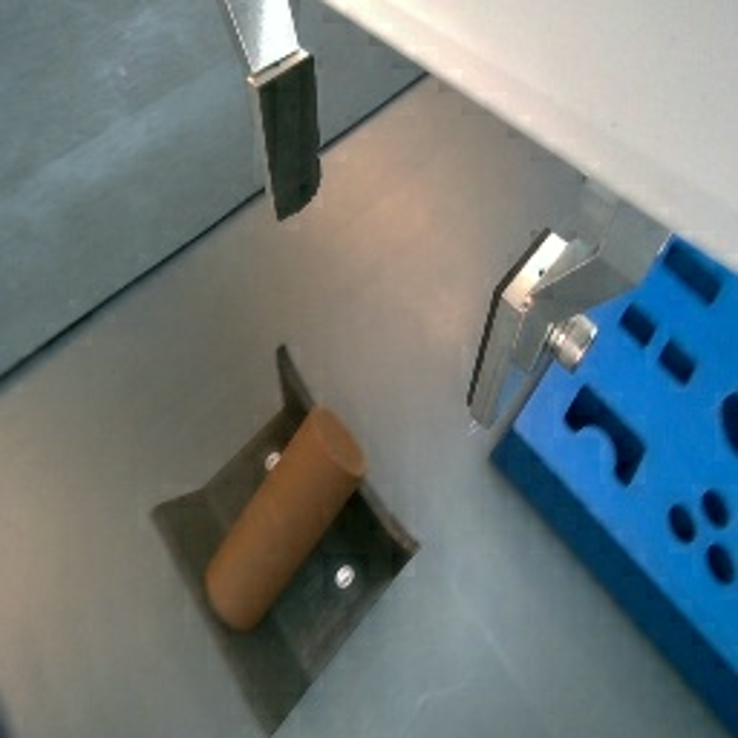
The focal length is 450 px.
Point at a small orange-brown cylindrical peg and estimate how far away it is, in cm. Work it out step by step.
Pixel: (321, 468)
Endpoints: (251, 499), (315, 542)
Span in pixels = sqrt((315 - 251)^2 + (542 - 499)^2) = 77 px
Physical span ≈ 4.1 cm
Depth = focal length * physical span / span in pixels = 450 * 4.1 / 77 = 24.0 cm
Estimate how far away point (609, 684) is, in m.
0.293
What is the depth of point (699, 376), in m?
0.319
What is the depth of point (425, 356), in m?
0.364
